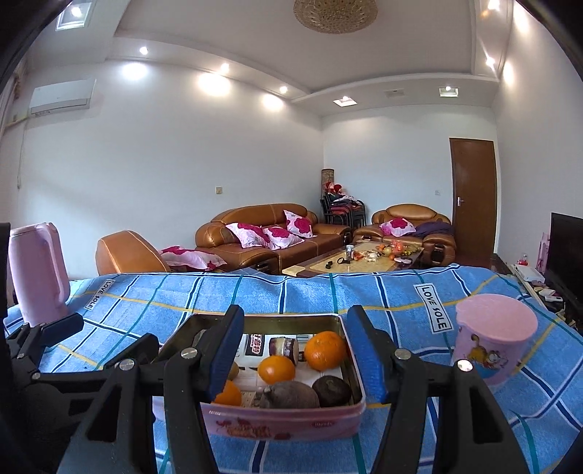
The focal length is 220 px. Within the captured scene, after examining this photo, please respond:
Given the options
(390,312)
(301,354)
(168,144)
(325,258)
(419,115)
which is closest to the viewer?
(301,354)

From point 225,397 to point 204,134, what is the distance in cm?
288.9

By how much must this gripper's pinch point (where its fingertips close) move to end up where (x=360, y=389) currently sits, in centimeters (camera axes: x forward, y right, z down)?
(2.0, 5.2, 7.4)

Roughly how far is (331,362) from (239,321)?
0.496ft

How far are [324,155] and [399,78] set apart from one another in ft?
7.67

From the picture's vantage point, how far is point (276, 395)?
0.14 metres

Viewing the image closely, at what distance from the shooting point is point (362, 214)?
397.3 cm

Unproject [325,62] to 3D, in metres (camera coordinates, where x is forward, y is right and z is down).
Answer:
(2.273, 0.435, -2.640)

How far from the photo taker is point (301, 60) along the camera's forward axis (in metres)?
2.24

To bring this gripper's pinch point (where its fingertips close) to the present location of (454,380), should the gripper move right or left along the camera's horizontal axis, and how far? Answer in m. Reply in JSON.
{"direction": "right", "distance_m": 0.057}

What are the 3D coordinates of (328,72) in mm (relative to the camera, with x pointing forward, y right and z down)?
(2540, 518, -2695)

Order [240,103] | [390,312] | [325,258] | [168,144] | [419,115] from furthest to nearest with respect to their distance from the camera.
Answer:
[419,115] > [240,103] > [168,144] > [325,258] > [390,312]

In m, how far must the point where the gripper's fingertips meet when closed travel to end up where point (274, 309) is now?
0.20

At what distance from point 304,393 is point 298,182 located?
389.9cm

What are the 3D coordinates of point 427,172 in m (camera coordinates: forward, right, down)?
(3.257, 2.358, -1.391)

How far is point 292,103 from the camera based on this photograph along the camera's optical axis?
136.81 inches

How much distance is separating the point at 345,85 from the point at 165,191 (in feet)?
10.26

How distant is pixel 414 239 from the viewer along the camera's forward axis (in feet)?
9.06

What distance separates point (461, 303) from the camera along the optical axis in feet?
0.63

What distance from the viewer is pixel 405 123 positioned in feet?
10.77

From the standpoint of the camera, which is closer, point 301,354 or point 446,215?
point 301,354

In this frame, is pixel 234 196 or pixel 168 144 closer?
pixel 168 144

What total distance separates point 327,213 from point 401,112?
250.2 cm

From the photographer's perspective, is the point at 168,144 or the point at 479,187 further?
the point at 479,187

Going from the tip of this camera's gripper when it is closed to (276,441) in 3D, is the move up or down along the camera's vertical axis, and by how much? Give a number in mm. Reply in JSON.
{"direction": "down", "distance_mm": 123}

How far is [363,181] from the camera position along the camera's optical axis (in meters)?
4.00

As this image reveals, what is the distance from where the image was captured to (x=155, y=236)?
206.9 centimetres
